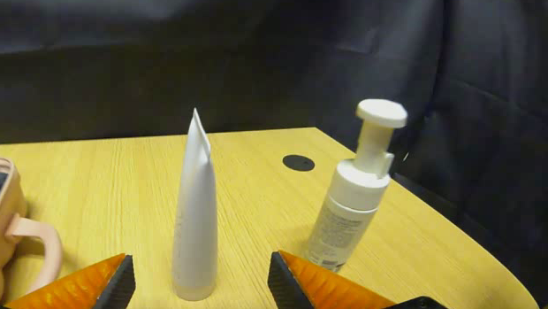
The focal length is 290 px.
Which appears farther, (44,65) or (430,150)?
(430,150)

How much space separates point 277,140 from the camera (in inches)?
20.25

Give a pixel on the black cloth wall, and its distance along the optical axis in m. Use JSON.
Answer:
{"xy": [139, 57], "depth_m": 0.364}

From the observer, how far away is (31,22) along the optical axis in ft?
0.81

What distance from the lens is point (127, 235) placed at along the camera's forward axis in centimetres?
23.7

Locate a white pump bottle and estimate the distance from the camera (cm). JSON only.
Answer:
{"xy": [355, 190], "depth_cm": 18.6}

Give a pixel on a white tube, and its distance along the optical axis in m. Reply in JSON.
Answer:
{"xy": [195, 212], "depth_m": 0.148}

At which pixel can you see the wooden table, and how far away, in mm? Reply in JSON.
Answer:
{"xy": [103, 190], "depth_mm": 292}

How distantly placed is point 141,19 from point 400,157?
0.73 metres

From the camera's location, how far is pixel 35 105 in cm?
31.6

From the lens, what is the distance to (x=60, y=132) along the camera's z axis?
362 millimetres

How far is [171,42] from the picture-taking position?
0.38m

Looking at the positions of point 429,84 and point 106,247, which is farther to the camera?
point 429,84

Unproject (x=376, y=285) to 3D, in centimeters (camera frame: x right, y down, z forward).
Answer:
(10.7, 14.1, 23.3)

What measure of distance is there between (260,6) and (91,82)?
12.28 inches

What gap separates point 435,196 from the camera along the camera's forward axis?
2.032ft

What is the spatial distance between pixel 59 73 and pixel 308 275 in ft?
1.42

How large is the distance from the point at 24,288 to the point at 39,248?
5.4cm

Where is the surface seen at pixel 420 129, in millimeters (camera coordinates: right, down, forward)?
(421, -71, 720)

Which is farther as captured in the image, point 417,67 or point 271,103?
point 417,67

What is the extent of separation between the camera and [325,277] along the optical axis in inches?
4.64
